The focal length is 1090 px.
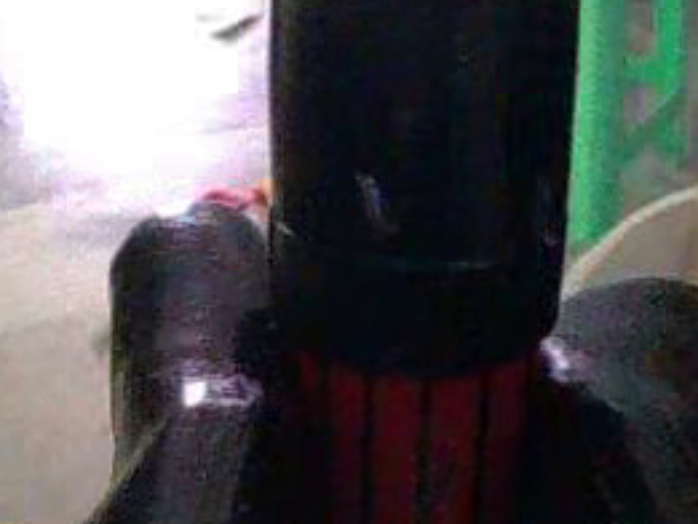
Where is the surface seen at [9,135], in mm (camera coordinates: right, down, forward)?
(-548, -205, 1756)

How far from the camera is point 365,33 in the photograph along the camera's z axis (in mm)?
71

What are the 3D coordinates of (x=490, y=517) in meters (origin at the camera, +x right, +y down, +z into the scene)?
(0.012, 0.021, 0.090)

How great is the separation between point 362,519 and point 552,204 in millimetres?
30

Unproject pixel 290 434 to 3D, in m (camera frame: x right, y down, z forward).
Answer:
(-0.005, 0.014, 0.086)

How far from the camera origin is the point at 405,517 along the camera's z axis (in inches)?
3.44

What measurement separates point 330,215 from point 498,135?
0.013 m

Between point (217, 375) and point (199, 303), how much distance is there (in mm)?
12

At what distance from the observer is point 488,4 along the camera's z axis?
7.0 cm

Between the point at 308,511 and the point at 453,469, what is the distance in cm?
1.5

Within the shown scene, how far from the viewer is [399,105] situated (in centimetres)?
7.2

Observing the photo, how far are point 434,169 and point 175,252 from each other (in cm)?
3.3

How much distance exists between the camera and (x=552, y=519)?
0.082 meters

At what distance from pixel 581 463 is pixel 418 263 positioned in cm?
1.8

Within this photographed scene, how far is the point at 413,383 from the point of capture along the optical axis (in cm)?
8.1

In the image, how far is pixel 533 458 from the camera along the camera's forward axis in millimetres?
89

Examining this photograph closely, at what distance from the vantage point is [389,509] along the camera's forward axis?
0.287 ft

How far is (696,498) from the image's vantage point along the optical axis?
0.229 ft
